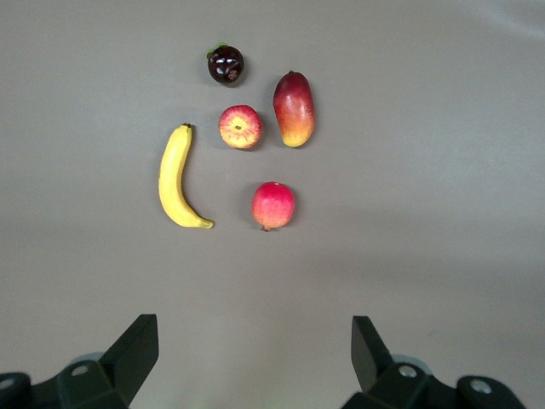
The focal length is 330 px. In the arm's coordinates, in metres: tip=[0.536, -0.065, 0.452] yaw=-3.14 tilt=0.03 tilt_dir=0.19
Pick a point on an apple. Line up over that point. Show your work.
Apple: at (239, 125)
Spot straight below the gripper: (275, 222)
Gap right in the picture ≈ -0.056 m
Gap up in the picture ≈ 0.162 m
Picture right, in the arm's axes = (cos(yaw), sin(yaw)) = (cos(-3.14), sin(-3.14)) = (-1.000, -0.002)
Picture up, in the arm's axes = (-sin(yaw), cos(yaw)) = (0.002, -1.000)
Move = gap right * picture right + gap up * picture up = -0.056 * (-1.000, -0.002) + 0.162 * (0.002, -1.000) = (0.056, -0.162) m
Target = tip + move = (0.536, -0.065) + (0.056, -0.162) = (0.592, -0.227) m
Distance to move = sqrt(0.056^2 + (-0.162)^2) = 0.171 m
Lined up before the move (within 0.02 m)? 0.171 >= 0.02, so no
